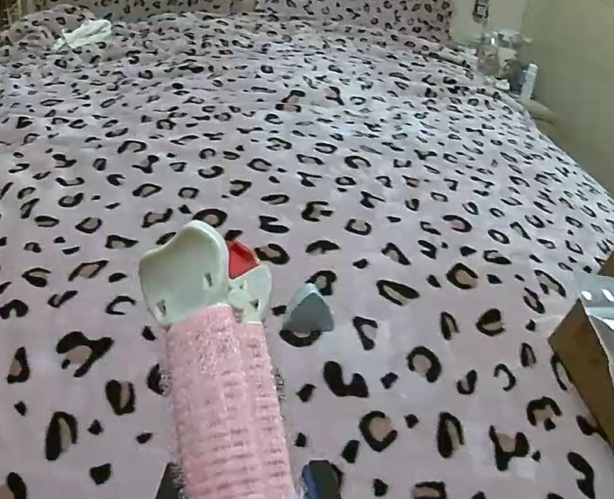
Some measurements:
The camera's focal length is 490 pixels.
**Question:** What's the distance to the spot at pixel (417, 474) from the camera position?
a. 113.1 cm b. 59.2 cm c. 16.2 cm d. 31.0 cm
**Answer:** d. 31.0 cm

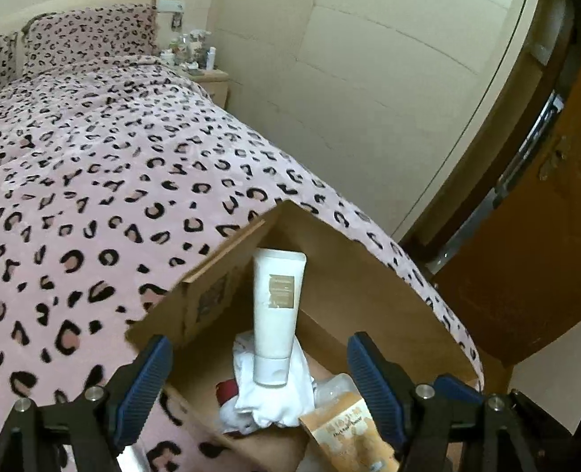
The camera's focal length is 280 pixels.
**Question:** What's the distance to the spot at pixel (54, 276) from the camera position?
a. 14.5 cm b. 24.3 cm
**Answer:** b. 24.3 cm

